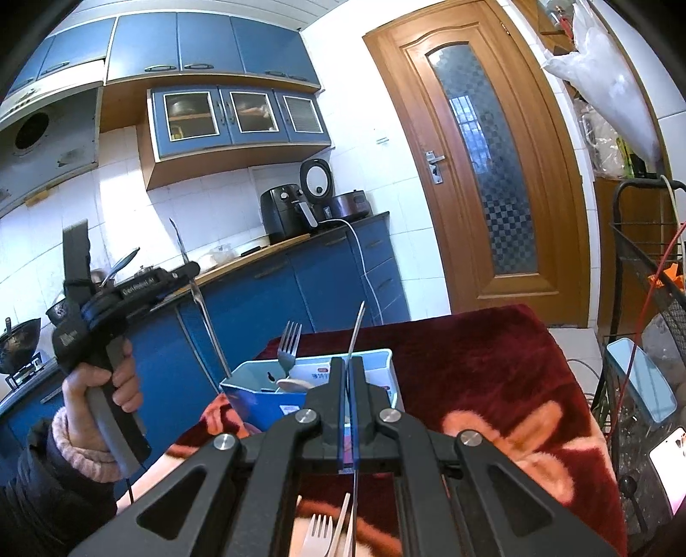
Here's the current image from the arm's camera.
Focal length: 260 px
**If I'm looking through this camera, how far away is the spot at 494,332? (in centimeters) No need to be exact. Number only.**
37

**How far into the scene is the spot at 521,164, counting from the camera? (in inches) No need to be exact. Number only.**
37

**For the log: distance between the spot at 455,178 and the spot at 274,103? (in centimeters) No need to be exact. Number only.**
107

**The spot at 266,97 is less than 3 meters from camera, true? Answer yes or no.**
yes

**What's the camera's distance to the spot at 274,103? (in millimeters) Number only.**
1141

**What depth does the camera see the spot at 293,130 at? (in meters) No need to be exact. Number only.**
1.25

